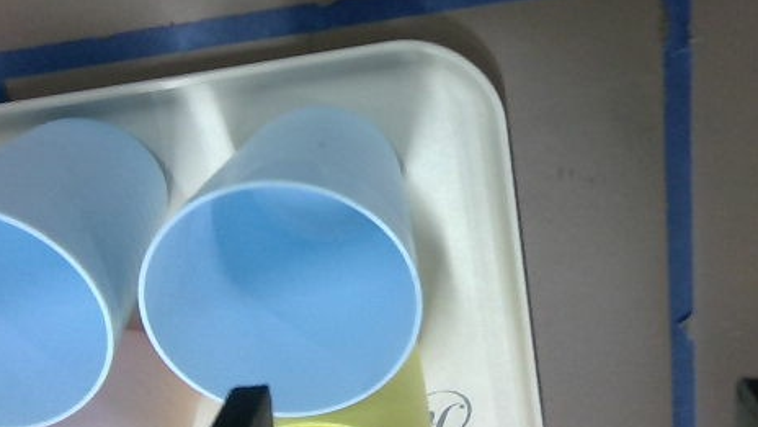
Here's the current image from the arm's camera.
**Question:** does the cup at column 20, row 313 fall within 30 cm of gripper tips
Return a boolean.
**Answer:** true

